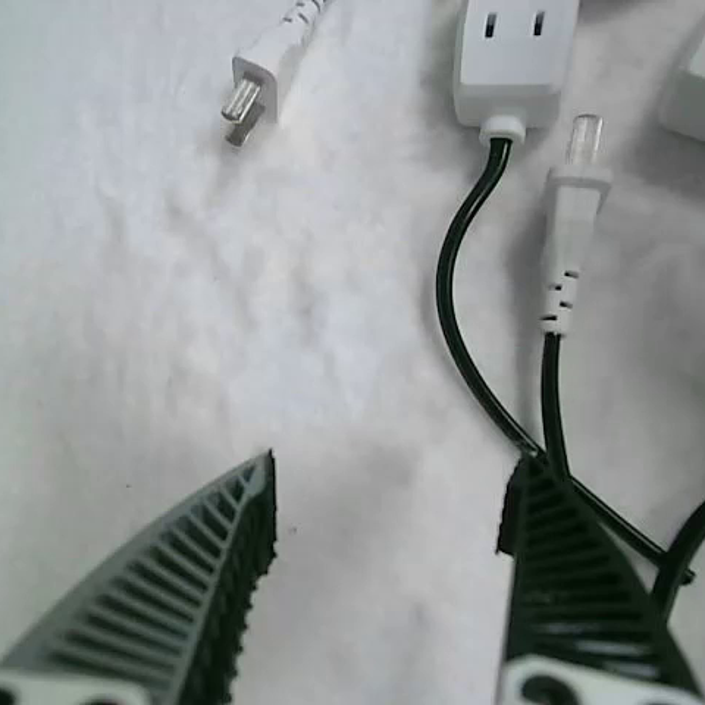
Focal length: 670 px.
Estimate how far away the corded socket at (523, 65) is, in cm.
14.0
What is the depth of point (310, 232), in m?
0.167
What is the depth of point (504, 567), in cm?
13.9
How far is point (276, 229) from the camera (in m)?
0.170
